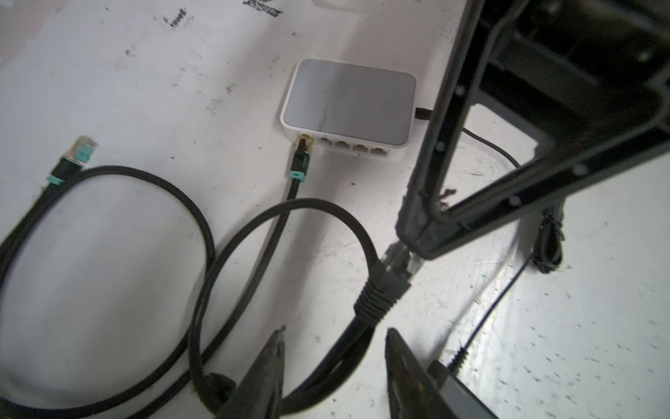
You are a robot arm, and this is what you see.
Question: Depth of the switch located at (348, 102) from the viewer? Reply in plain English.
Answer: The depth of the switch located at (348, 102) is 0.188 m.

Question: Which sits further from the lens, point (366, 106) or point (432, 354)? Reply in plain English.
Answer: Between point (432, 354) and point (366, 106), the greater distance from the camera belongs to point (366, 106).

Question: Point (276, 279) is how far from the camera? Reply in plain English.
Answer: The distance from the camera to point (276, 279) is 0.173 m.

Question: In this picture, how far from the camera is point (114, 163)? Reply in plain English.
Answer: The distance between the lens and point (114, 163) is 0.208 m.

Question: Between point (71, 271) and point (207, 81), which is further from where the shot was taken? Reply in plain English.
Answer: Of the two, point (207, 81) and point (71, 271), the farther is point (207, 81).

